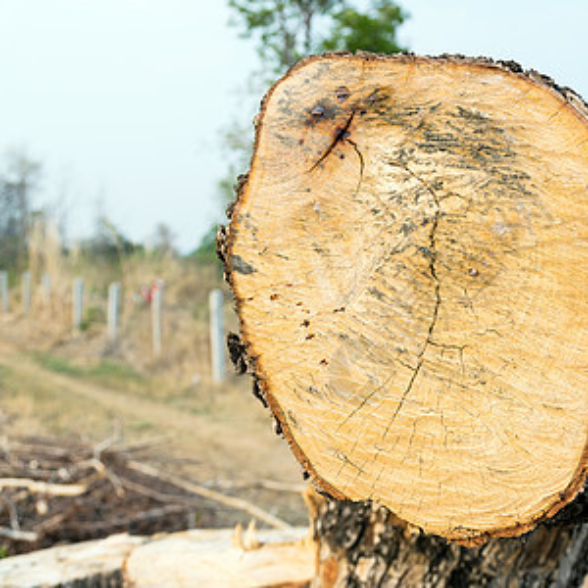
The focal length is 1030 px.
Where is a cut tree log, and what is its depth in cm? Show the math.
Pixel: (438, 283)
Opposite edges: (387, 59), (496, 534)
Apparent size = √((496 − 387)² + (534 − 59)²) = 487 px
Actual size ≈ 42.6 cm
Distance = focal length × actual size ÷ apparent size = 1030 × 42.6 ÷ 487 = 90.1 cm
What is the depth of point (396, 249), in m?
0.912
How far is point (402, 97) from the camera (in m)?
0.929
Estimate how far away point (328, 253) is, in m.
0.936
